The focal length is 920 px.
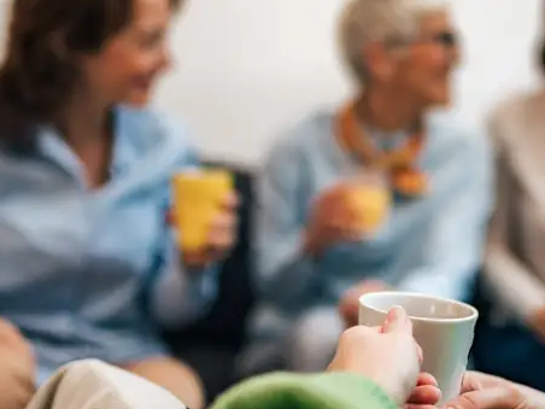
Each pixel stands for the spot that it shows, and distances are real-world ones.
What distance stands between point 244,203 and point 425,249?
450 mm

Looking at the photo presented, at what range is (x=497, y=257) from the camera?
188cm

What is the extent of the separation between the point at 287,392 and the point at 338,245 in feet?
4.73

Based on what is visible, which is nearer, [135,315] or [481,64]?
[135,315]

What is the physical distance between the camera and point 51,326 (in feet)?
5.37

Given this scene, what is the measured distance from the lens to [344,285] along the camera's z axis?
75.3 inches

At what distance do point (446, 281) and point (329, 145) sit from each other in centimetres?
40

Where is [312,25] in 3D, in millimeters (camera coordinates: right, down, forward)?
(110, -483, 2476)

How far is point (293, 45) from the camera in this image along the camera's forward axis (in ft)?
8.11

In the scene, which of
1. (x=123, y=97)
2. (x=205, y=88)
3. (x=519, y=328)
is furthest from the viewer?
(x=205, y=88)

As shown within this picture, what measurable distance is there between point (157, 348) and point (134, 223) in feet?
0.76

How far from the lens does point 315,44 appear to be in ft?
8.14

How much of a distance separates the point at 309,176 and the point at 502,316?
530 millimetres

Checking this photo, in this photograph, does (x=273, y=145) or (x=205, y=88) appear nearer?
(x=273, y=145)

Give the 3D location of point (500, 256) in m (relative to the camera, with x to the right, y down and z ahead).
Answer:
(0.48, 0.11, 1.88)

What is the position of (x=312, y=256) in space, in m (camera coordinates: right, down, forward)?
(0.08, 0.11, 1.87)

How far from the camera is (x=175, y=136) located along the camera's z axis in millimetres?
1842

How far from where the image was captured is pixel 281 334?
1.88 metres

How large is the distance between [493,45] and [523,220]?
0.78 meters

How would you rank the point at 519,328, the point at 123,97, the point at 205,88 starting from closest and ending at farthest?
the point at 519,328
the point at 123,97
the point at 205,88

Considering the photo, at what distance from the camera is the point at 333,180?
193 centimetres

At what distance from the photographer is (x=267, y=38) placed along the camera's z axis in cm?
246

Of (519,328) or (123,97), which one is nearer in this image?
(519,328)
